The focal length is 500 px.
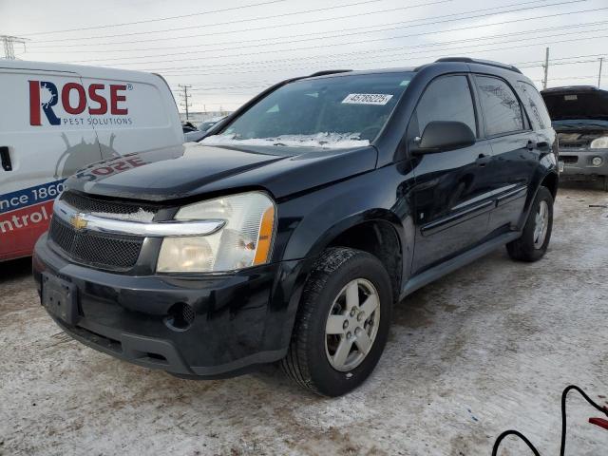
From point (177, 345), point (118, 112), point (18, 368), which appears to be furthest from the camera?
point (118, 112)

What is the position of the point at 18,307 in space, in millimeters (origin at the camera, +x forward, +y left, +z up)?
(3621, 2074, -576)

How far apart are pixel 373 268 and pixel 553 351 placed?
125 cm

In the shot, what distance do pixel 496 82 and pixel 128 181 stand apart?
2.93 meters

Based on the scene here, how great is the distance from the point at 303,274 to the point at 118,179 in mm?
949

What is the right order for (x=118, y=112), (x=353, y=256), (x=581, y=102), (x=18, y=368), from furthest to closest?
(x=581, y=102)
(x=118, y=112)
(x=18, y=368)
(x=353, y=256)

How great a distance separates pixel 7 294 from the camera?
3.89 m

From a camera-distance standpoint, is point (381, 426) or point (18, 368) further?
point (18, 368)

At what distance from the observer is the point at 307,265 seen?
2078 mm

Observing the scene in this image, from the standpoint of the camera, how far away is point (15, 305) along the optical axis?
3662mm

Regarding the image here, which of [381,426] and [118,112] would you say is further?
[118,112]

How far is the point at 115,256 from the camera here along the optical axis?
204cm

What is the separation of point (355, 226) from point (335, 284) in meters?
0.39

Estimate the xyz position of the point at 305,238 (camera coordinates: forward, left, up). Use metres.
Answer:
(2.07, -0.01, -0.05)

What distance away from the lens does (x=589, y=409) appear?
2244 mm

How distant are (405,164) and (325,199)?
0.69 m

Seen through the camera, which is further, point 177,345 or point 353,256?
point 353,256

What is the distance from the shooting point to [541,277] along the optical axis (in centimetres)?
411

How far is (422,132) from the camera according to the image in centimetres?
281

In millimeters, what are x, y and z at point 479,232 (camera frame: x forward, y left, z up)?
(3469, -1220, -30)

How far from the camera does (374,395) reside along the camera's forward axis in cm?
241

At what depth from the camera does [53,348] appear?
9.66 ft

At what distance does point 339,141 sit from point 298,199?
28.5 inches
